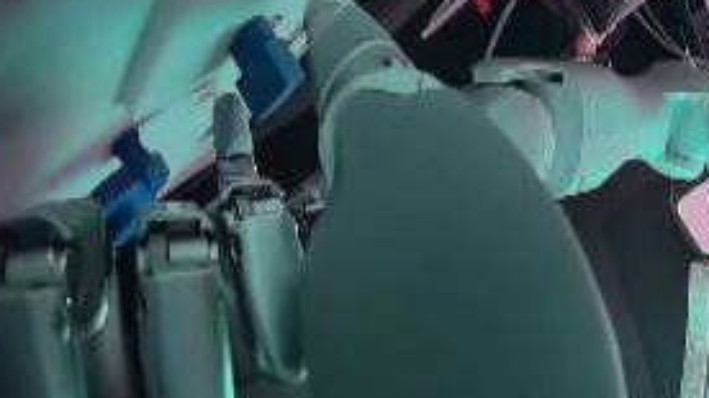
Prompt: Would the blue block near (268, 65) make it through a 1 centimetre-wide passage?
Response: no

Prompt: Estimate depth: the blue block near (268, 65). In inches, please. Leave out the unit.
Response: 4.8

